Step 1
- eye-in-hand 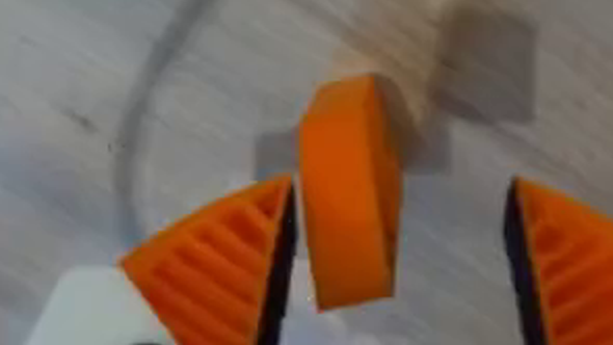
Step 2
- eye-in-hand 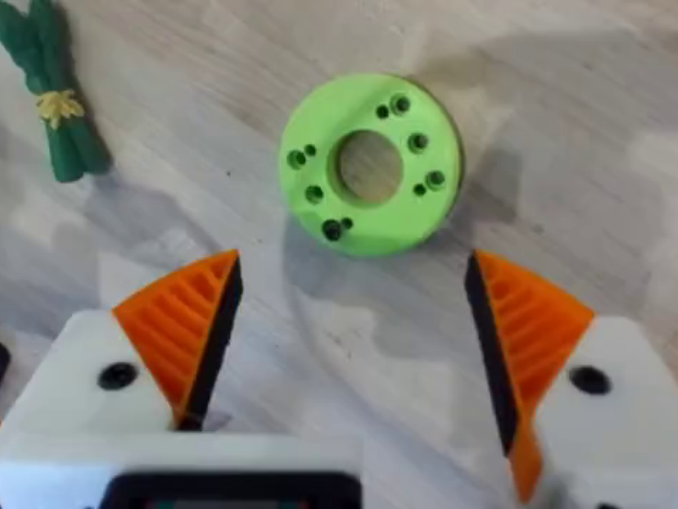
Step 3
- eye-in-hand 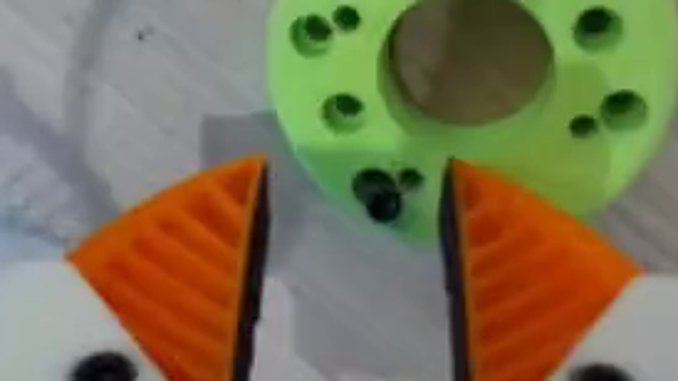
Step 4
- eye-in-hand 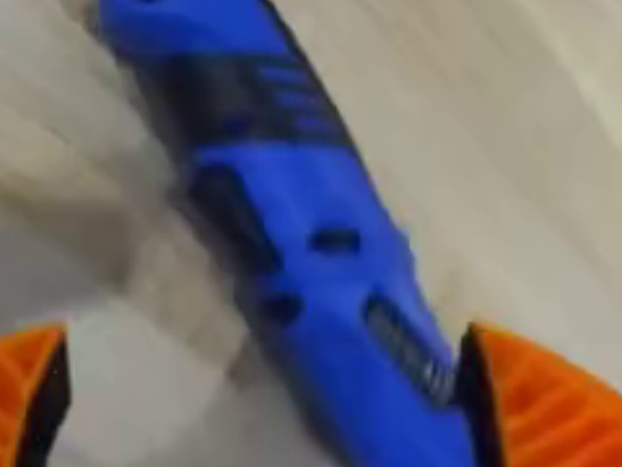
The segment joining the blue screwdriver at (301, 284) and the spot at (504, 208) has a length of 5 in.
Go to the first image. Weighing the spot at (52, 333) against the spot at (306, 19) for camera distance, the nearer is the spot at (52, 333).
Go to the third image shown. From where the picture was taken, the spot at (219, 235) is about 7 in away.
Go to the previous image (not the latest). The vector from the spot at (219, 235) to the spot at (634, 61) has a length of 4 in.
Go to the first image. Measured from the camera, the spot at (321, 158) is 8 in away.
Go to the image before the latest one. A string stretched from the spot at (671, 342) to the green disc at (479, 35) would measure 3 in.
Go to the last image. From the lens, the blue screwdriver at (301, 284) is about 10 in away.
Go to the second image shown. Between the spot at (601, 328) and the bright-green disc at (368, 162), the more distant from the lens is the bright-green disc at (368, 162).
